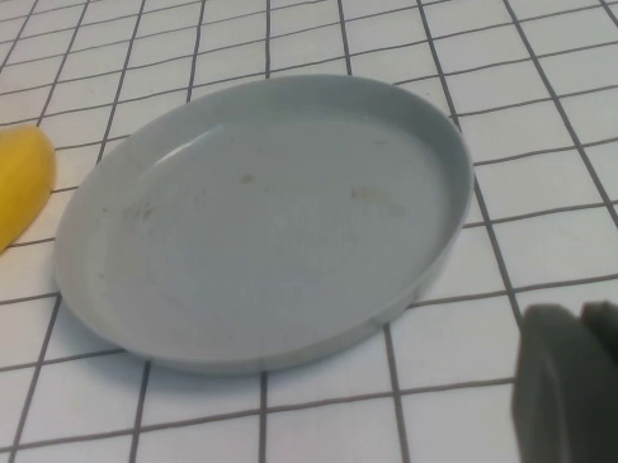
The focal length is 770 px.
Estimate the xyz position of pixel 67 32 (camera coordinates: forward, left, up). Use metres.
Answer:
(0.562, 0.177, 0.147)

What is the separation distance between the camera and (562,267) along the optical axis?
0.306 metres

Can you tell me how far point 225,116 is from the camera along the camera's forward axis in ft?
1.365

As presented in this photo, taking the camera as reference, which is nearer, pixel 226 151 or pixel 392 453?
pixel 392 453

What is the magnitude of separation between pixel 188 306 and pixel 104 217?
0.263 ft

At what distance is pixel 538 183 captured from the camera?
1.127 ft

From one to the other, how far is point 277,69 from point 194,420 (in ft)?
0.800

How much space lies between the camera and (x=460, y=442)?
260 mm

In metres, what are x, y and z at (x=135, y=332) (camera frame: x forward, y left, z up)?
(0.324, 0.073, -0.043)

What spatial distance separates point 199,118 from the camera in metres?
0.413

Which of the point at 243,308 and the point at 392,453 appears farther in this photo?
the point at 243,308

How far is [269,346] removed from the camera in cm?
30.3

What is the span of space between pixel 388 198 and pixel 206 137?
11.6 centimetres

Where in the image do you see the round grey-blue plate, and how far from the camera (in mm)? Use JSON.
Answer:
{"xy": [264, 220], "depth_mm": 360}

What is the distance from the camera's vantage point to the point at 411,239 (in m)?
0.331

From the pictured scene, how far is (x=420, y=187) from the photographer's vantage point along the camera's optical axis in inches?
13.91

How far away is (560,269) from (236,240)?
5.52 inches

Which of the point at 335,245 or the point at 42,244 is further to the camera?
the point at 42,244
